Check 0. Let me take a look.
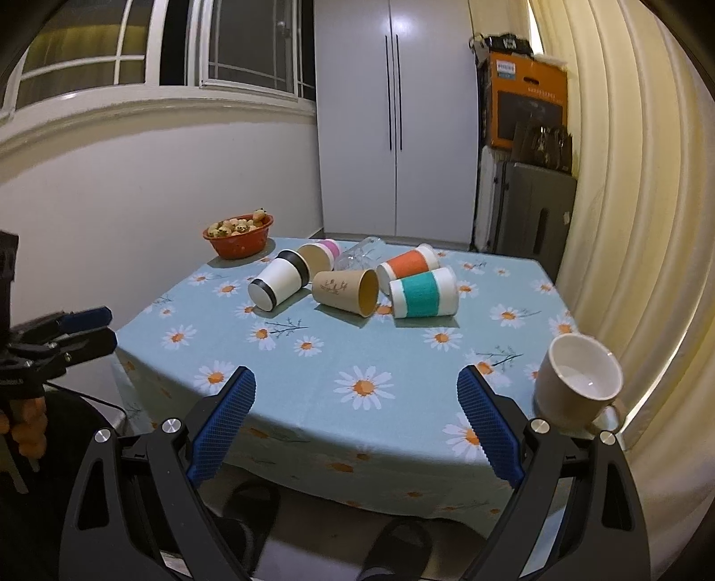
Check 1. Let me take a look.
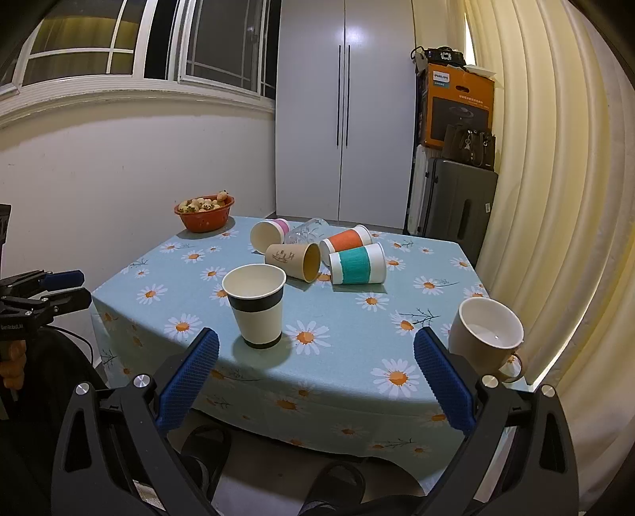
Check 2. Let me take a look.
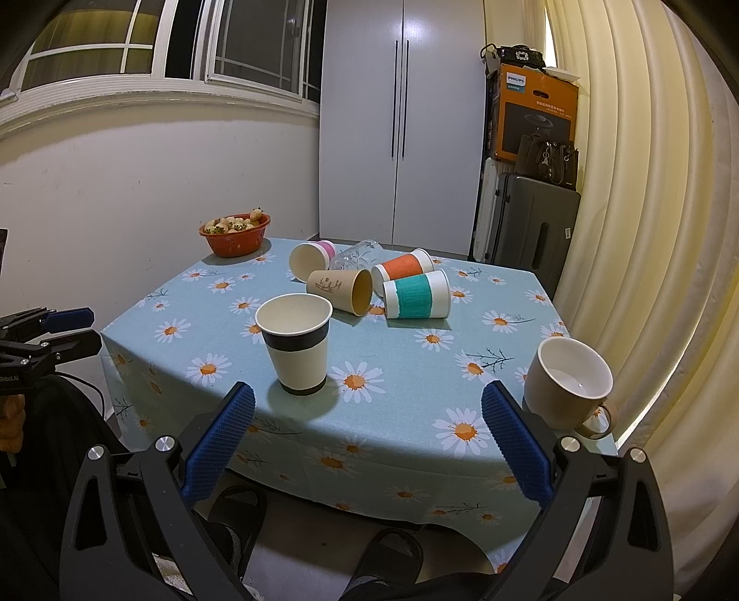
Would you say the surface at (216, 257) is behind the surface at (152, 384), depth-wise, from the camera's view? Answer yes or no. Yes.
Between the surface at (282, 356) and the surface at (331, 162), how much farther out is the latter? ~140 centimeters.
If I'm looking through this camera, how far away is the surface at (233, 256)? ~62 centimeters.
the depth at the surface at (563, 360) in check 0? ~24 centimeters.
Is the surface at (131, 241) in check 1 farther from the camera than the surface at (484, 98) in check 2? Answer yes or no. No.
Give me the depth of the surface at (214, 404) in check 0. ~8 centimeters.
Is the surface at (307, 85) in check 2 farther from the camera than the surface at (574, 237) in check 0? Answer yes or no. Yes.
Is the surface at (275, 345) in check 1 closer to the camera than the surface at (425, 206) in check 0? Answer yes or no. Yes.
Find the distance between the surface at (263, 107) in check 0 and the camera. ~104 centimeters.
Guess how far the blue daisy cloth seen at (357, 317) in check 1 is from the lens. ~36 centimeters.
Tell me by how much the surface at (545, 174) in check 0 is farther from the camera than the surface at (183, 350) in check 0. ~55 centimeters.
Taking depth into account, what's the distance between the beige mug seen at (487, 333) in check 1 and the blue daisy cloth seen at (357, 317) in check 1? ~20 centimeters.
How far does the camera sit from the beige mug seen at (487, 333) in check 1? ~26 centimeters.
